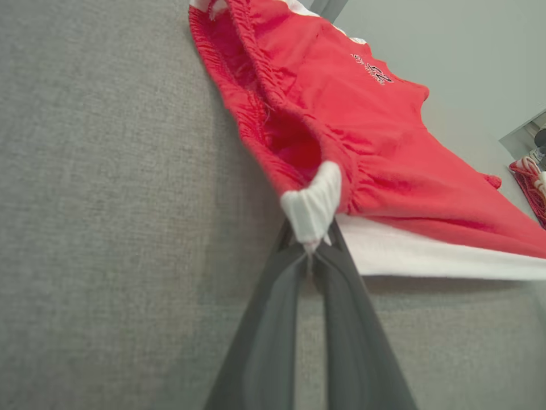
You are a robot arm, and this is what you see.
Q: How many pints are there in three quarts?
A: There are six pints in three quarts.
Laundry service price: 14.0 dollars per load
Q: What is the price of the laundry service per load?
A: The laundry service costs 14.0 dollars per load.
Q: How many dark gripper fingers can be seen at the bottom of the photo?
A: There are two gripper fingers.
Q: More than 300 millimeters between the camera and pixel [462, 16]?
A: Yes
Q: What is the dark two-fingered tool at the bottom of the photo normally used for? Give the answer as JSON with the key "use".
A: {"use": "gripping and picking up objects"}
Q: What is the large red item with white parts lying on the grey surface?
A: A piece of clothing
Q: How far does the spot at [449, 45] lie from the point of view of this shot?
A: 660 millimeters from the camera.
